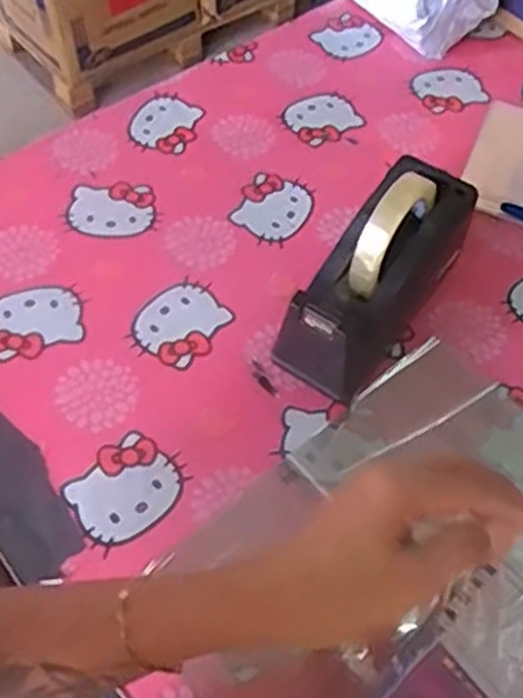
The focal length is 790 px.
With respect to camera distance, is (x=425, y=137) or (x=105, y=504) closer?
(x=105, y=504)

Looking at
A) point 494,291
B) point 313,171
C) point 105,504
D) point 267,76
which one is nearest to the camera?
point 105,504

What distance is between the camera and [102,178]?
0.795 metres

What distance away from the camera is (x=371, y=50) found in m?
0.928

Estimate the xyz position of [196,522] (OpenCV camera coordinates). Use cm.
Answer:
(-4.7, 12.6, 59.5)

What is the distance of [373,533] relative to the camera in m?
0.365

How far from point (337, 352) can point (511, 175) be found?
1.149 ft

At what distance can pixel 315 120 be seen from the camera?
33.45 inches

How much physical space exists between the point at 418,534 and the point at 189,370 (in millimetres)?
331

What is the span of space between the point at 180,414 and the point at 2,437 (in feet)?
0.451

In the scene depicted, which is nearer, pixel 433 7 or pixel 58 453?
pixel 58 453

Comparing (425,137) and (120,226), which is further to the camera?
(425,137)

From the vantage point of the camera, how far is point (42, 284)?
720mm

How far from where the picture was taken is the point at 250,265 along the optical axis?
0.734 m

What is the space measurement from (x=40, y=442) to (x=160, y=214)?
0.839ft

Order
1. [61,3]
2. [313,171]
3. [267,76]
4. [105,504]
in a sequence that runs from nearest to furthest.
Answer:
[105,504] → [313,171] → [267,76] → [61,3]

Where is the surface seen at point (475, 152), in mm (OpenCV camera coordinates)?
(227, -209, 821)

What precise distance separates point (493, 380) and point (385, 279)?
13.2 centimetres

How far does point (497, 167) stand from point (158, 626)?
2.019 feet

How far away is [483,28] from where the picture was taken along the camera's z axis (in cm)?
93.7

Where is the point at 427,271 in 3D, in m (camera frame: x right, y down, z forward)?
(0.137, -0.064, 0.648)

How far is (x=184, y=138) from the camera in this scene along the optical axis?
0.832 meters

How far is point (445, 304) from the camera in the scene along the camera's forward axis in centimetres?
70.6
